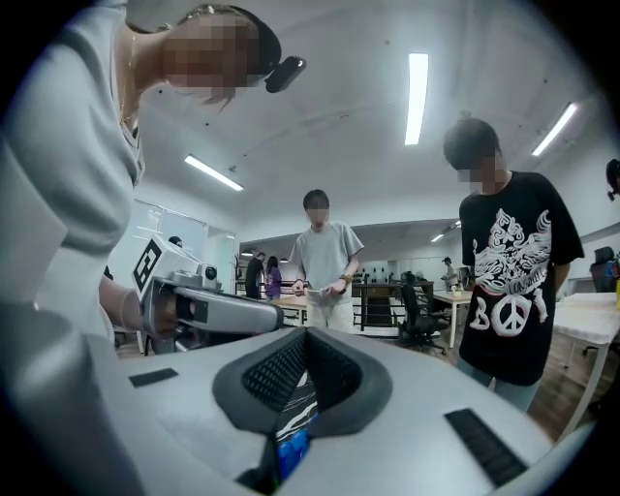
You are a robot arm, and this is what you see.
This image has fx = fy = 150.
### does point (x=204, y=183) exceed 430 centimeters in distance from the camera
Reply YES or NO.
NO.

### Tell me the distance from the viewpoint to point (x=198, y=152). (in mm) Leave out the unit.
2015

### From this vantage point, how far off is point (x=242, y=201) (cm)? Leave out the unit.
376

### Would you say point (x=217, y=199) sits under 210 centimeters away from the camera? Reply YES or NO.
NO.

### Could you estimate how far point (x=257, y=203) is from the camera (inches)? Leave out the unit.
138

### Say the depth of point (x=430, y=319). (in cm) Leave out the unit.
155

